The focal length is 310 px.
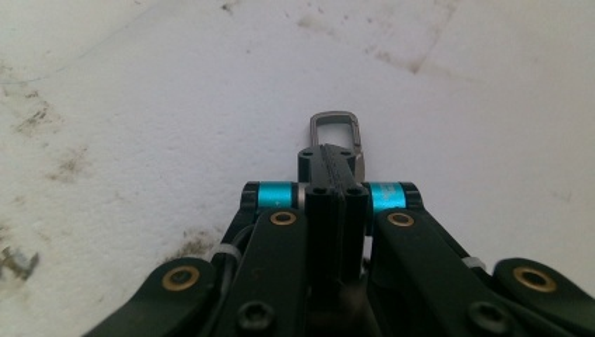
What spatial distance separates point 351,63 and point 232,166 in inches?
3.37

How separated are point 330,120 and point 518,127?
91 millimetres

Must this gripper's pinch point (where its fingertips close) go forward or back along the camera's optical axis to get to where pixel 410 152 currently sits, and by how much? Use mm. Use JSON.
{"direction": "forward", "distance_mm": 23}

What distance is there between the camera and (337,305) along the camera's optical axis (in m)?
0.082

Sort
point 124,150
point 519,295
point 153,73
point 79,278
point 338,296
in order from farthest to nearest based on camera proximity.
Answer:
1. point 153,73
2. point 124,150
3. point 79,278
4. point 338,296
5. point 519,295

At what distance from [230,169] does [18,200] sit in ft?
0.290

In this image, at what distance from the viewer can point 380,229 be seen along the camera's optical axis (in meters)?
0.074

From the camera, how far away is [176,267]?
0.062 m

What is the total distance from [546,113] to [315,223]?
0.139 m

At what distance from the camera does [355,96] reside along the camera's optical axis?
6.01 inches

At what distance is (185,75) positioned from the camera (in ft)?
0.527

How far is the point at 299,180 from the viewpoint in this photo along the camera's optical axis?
0.105 meters

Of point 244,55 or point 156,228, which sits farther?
point 244,55

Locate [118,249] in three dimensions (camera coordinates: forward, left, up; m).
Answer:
(0.116, 0.069, -0.031)

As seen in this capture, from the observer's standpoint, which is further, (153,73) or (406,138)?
(153,73)

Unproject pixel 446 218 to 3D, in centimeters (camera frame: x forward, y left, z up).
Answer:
(12.1, -6.0, -2.0)

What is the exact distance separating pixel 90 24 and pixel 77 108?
0.068 meters

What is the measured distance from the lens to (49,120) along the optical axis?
0.147 meters

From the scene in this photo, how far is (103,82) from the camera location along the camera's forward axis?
15.9 cm

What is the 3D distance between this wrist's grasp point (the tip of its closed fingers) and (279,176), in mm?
25

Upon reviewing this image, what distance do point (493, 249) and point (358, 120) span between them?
7.7 centimetres

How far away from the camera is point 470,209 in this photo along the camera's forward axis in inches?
4.84

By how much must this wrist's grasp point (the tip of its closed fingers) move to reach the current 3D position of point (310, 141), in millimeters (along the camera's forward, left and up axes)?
(17, 4, 19)

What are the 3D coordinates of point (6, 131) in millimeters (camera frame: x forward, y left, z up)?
(144, 138, 18)

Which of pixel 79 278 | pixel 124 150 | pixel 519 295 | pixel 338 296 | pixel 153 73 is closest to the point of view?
pixel 519 295

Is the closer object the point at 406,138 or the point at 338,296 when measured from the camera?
the point at 338,296

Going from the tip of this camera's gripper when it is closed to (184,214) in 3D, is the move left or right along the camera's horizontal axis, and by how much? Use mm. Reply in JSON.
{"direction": "left", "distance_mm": 55}
